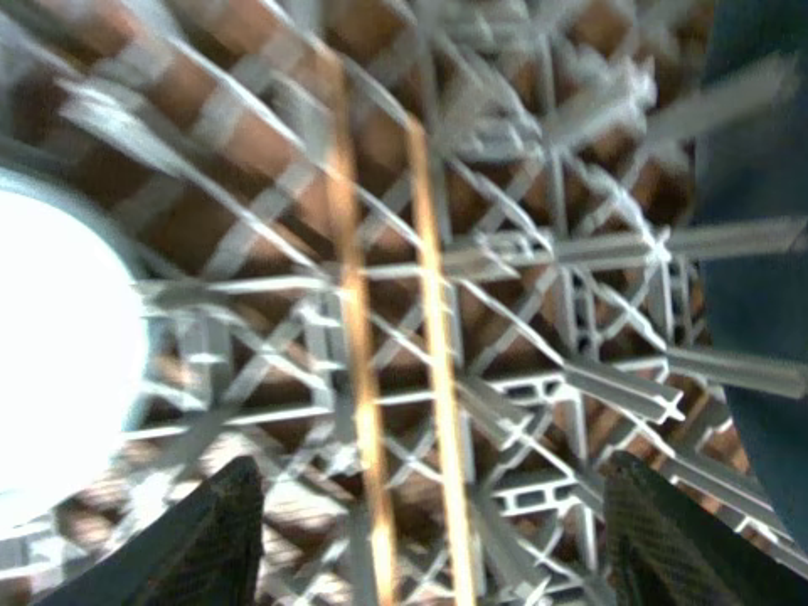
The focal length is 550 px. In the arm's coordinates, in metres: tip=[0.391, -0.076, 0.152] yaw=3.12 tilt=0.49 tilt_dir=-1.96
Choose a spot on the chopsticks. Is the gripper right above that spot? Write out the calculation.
Chopsticks: at (438, 337)
Going straight down, the gripper lands at: (375, 386)
Offset right in the image: about 0.027 m
Offset up in the image: about 0.023 m
Image right, in the arm's axes = (cos(yaw), sin(yaw)) = (cos(3.12), sin(3.12)) = (-1.000, 0.022)
Image up, in the arm's axes = (-sin(yaw), cos(yaw)) = (-0.022, -1.000)
Move = offset right * image right + offset up * image up = 0.027 * (-1.000, 0.022) + 0.023 * (-0.022, -1.000) = (-0.028, -0.022) m
Target = tip + move = (0.391, -0.076) + (-0.028, -0.022) = (0.363, -0.098) m
Length of the move = sqrt((-0.028)^2 + (-0.022)^2) = 0.036 m
Lined up (within 0.02 m)? 0.036 >= 0.02, so no
